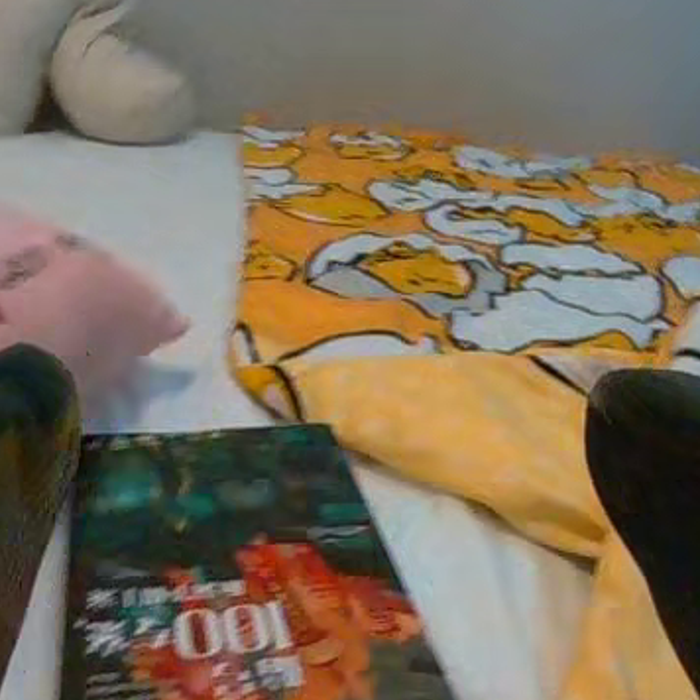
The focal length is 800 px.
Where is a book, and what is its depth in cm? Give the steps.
Pixel: (246, 641)
Edges: (67, 617), (411, 605)
Size in pixels = sqrt((411 - 67)^2 + (617 - 605)^2) = 344 px
Real size ≈ 13.9 cm
Distance = focal length * real size / size in pixels = 800 * 13.9 / 344 = 32.3 cm
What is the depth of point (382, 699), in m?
0.29
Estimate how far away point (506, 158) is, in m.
1.29
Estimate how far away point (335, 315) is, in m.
0.62
